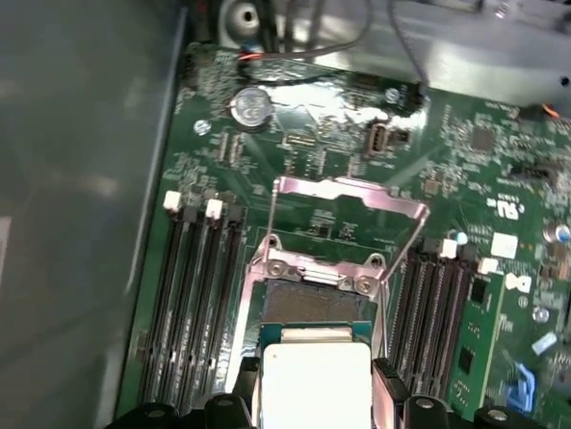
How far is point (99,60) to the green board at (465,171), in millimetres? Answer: Approximately 176 mm
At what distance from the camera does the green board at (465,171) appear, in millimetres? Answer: Approximately 200 mm
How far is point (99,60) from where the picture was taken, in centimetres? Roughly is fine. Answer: Approximately 13 cm
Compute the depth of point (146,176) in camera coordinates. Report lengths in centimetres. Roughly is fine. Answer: Approximately 19 cm
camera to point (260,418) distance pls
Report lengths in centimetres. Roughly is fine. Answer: Approximately 15 cm
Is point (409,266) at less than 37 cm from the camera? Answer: Yes
